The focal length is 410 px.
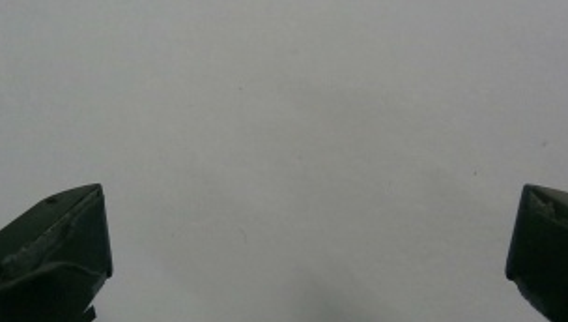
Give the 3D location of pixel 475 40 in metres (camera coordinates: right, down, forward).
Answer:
(0.102, -0.064, 0.224)

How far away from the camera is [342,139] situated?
0.192 metres

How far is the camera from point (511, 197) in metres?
0.174

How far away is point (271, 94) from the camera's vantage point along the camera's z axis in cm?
20.8

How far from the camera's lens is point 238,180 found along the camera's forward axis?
0.182 meters

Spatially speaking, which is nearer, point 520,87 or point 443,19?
point 520,87

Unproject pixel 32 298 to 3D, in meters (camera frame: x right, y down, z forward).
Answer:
(-0.040, 0.022, 0.062)

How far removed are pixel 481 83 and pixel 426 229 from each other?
0.087m

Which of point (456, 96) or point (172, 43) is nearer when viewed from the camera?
point (456, 96)

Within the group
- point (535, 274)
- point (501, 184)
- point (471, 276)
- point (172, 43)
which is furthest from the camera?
point (172, 43)

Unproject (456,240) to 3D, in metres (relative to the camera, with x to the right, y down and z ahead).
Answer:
(0.069, 0.032, 0.165)

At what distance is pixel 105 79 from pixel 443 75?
0.177 meters

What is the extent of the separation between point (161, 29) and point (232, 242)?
13.9cm

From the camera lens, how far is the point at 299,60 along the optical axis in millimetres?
220

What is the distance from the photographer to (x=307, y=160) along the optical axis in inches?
7.35

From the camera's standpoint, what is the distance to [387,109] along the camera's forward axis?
0.657ft

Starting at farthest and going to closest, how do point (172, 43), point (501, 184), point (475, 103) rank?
point (172, 43)
point (475, 103)
point (501, 184)

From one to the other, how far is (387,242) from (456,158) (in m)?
0.053

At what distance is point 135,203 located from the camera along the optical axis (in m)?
0.177

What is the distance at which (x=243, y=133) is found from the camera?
19.5 cm

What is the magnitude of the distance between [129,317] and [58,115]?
11.4 cm

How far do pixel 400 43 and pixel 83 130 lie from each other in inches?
6.75
